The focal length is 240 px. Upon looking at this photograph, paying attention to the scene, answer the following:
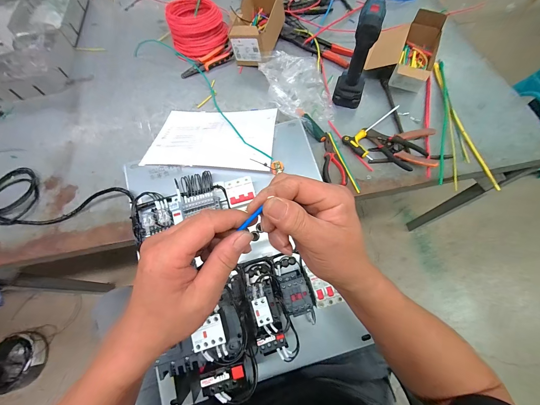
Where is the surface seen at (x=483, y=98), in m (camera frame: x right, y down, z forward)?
(0.588, -0.287, 0.659)

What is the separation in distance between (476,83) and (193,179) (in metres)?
0.827

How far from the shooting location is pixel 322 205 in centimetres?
21.4

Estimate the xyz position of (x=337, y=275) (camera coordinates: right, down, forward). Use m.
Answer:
(0.061, 0.066, 0.217)

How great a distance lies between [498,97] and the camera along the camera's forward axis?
0.648 meters

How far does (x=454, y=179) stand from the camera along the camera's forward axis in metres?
0.552

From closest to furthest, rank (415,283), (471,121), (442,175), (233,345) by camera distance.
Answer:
(233,345) < (442,175) < (471,121) < (415,283)

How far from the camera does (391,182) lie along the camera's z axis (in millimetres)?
551

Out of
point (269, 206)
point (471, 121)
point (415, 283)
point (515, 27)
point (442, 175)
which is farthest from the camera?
point (515, 27)

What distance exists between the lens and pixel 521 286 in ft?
3.382

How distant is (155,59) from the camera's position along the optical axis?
0.739m

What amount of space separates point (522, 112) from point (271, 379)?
2.857ft

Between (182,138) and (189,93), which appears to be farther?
(189,93)

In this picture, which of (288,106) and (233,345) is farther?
(288,106)

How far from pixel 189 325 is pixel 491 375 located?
0.347 meters

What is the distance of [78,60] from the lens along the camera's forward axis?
2.420ft

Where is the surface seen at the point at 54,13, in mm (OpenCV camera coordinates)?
(-732, -643, 819)

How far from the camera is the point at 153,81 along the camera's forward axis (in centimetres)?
69.8

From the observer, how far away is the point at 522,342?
0.977 m

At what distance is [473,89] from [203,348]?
919 mm

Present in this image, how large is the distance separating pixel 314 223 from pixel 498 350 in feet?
4.558

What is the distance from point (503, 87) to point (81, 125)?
3.794ft

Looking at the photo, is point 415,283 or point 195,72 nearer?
point 195,72
